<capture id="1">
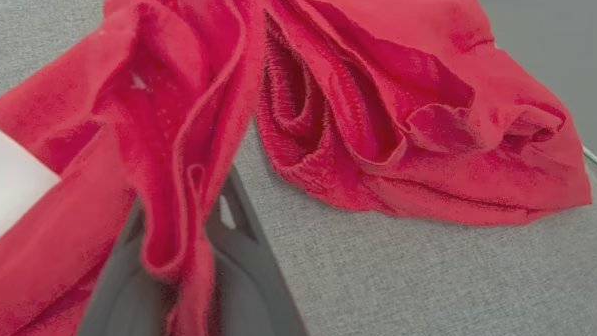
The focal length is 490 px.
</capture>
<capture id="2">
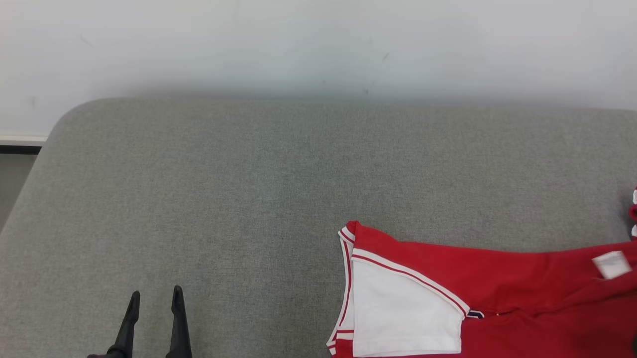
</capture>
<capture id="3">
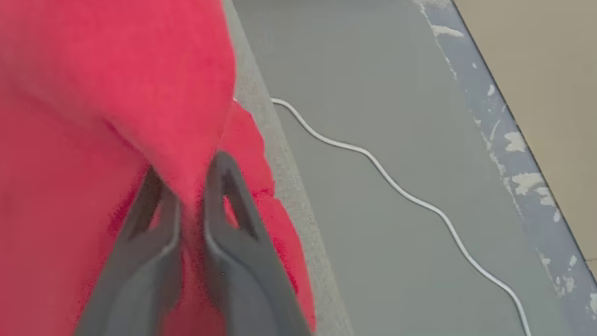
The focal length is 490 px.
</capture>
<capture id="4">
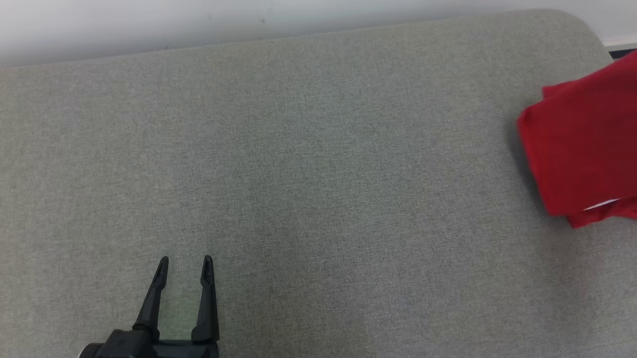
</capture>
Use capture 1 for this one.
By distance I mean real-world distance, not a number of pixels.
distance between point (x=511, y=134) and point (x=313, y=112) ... 4 in
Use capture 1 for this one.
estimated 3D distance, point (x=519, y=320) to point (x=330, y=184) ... 4 in
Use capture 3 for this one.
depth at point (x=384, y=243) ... 34 in
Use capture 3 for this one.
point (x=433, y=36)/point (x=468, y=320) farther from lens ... point (x=433, y=36)
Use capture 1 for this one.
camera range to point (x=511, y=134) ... 10 in
